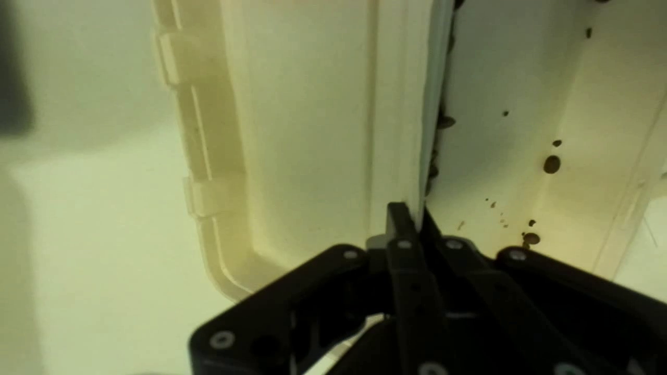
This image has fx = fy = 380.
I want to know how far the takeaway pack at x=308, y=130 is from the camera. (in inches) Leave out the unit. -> 8.3
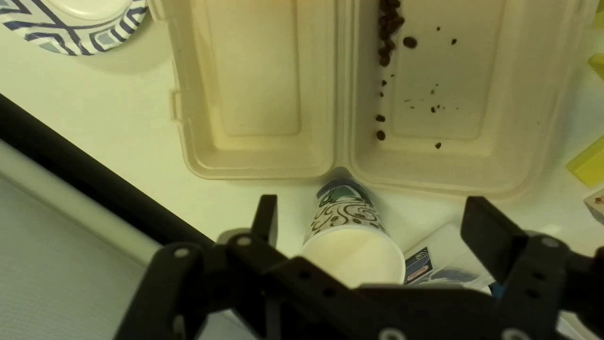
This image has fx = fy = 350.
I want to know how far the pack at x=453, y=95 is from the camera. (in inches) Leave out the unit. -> 12.2
